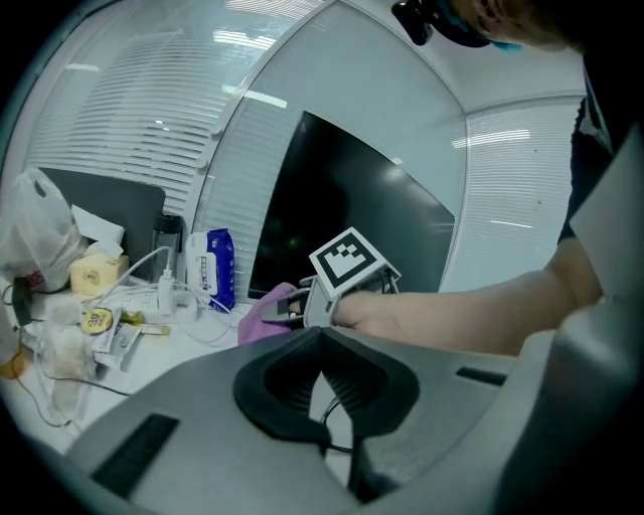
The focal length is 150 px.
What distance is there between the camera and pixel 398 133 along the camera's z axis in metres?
0.492

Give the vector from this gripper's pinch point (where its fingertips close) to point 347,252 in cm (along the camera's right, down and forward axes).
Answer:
(1.8, -5.7, 4.6)

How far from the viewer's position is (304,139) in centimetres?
23.0

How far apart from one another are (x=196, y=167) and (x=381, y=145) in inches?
23.67

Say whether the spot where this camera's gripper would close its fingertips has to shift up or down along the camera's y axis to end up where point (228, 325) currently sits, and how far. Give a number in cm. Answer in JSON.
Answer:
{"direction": "down", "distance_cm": 9.9}

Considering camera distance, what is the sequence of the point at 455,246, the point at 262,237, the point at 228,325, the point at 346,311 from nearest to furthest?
1. the point at 346,311
2. the point at 262,237
3. the point at 228,325
4. the point at 455,246

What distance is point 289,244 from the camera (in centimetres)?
26.2

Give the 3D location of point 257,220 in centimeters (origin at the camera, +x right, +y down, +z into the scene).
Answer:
(-17.4, -9.5, 38.0)

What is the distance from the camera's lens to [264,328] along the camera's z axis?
0.194 m

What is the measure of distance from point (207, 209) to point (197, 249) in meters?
0.107

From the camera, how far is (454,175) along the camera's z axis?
27.01 inches

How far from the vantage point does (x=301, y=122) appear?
22.0 centimetres

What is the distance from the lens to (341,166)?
0.264 metres

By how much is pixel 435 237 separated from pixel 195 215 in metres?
0.688

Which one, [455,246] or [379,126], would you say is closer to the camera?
[379,126]

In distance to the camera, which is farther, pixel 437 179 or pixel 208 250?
pixel 437 179

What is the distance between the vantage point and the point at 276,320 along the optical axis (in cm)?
18.9

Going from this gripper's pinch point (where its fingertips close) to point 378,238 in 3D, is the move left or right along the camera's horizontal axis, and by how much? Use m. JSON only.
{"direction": "right", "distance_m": 0.120}

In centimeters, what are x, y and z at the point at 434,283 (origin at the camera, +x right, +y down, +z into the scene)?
(39.7, 9.5, 46.4)

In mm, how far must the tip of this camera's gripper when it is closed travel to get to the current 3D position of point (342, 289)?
37

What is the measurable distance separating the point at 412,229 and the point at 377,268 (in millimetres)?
312

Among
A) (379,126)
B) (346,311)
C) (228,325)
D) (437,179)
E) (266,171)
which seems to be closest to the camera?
(346,311)

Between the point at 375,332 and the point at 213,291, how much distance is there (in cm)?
34.1

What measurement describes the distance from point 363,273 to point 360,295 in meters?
0.027

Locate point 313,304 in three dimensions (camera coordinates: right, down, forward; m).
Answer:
(-0.009, 0.049, 0.149)

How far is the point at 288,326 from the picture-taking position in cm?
19.6

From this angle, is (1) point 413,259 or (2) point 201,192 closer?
(2) point 201,192
